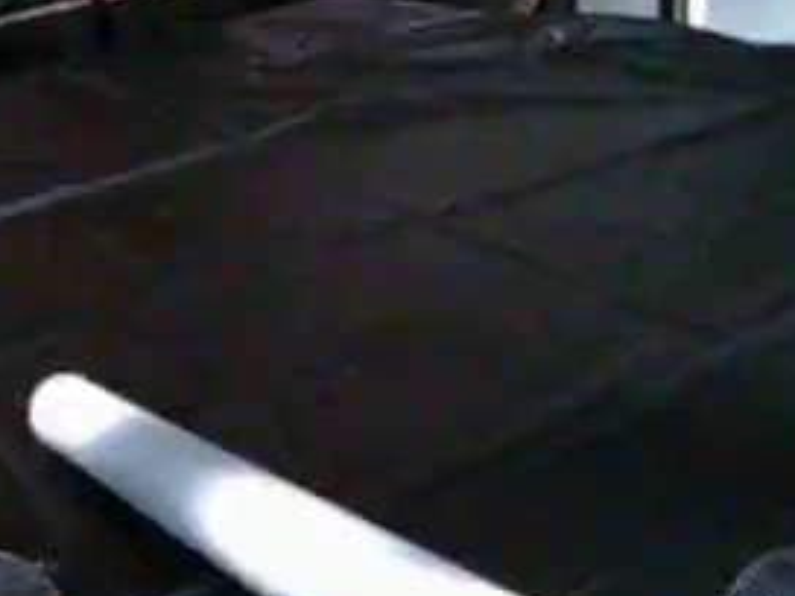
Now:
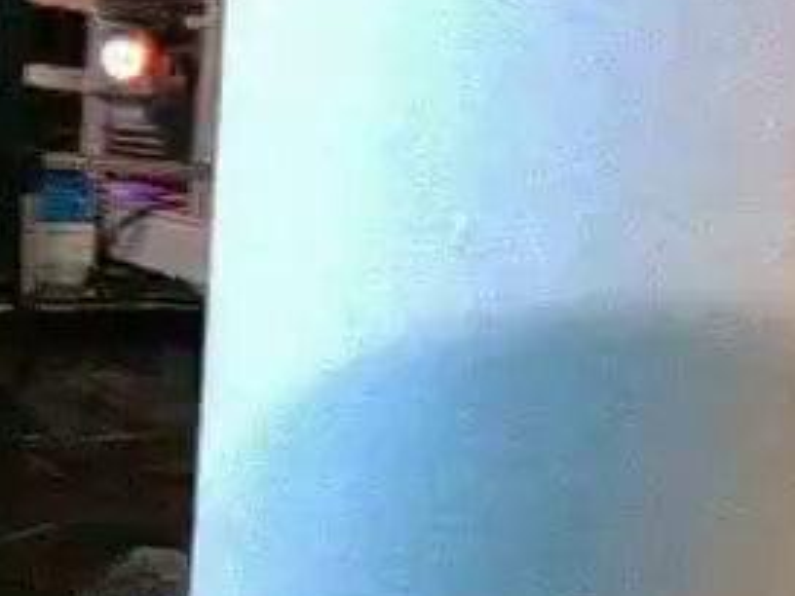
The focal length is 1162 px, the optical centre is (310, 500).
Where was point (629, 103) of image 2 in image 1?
out of view
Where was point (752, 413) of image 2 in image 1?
out of view
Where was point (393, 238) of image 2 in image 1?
out of view
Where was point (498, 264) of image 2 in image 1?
out of view
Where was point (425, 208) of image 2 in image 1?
out of view
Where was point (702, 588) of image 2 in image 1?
out of view
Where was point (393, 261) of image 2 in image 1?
out of view
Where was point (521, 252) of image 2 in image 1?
out of view
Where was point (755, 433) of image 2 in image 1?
out of view
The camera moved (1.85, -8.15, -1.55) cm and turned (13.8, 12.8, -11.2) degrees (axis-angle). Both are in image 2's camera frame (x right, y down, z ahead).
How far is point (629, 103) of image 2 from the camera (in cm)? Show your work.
In image 1: out of view, so can't triangulate
Depth by eye ≈ 4.9 cm
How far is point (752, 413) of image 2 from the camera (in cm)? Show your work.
In image 1: out of view, so can't triangulate
Depth by eye ≈ 5.5 cm
